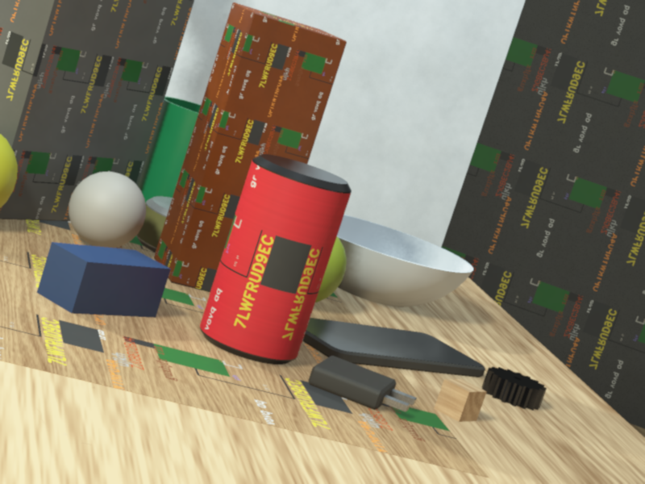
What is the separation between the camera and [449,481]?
34.00 inches

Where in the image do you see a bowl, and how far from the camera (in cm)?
(395, 273), 124.7 cm

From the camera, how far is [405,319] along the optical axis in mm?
1261

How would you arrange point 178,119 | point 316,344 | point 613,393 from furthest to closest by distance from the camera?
point 613,393 → point 178,119 → point 316,344

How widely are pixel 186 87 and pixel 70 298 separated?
0.702m

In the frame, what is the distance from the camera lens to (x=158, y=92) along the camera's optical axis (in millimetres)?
1255

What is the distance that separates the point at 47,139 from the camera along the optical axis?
1157mm

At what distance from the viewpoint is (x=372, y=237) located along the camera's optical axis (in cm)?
138.6

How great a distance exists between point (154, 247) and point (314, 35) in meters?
0.217

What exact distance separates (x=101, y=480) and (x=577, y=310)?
360.3cm

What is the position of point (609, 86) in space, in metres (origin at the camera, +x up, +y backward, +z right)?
(0.412, -4.137, 0.762)

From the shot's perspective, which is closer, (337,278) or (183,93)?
(337,278)

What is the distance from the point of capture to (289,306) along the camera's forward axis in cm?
97.5

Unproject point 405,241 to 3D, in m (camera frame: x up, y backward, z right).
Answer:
(0.000, -1.385, 0.073)

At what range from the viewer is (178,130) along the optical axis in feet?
4.170

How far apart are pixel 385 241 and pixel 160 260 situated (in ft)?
0.946

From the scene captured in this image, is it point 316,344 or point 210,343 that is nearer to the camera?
point 210,343

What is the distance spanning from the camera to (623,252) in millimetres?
4167

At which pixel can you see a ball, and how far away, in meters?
[107,210], 1.128 meters
